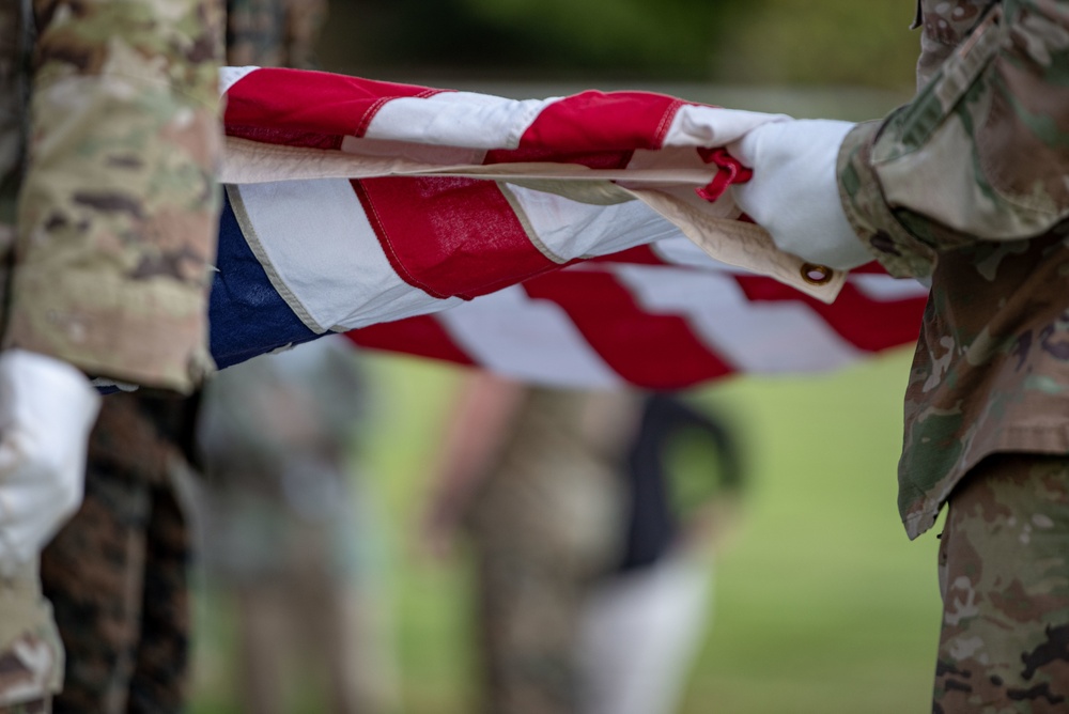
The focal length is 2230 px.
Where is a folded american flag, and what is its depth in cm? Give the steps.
Pixel: (515, 238)
Opposite edges: (227, 190), (922, 303)
Size in the image = √((922 - 227)² + (303 - 190)²) = 704 px
Actual size ≈ 54.3 cm
Depth = focal length · actual size / size in the image = 2230 · 54.3 / 704 = 172.0 cm
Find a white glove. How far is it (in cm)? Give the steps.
Pixel: (799, 190)
Opposite edges: (769, 123), (837, 268)
Size in the image = √((837 - 769)² + (268 - 123)²) = 160 px
Actual size ≈ 11.2 cm
Depth = focal length · actual size / size in the image = 2230 · 11.2 / 160 = 156.1 cm
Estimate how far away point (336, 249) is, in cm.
172.3
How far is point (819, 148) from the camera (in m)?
1.545
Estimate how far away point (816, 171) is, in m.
1.540
